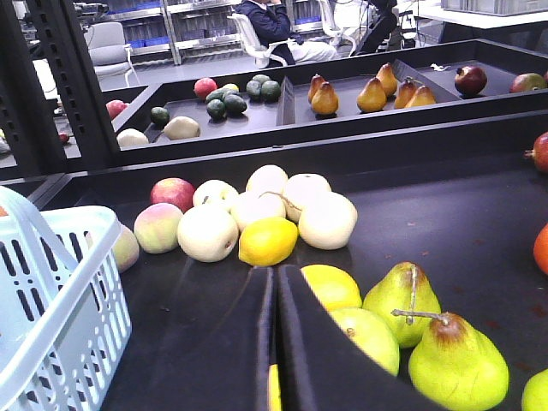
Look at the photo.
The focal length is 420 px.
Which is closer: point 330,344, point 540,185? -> point 330,344
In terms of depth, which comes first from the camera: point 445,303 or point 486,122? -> point 445,303
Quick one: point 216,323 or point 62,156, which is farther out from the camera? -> point 62,156
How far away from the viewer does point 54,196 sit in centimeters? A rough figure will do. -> 75 cm
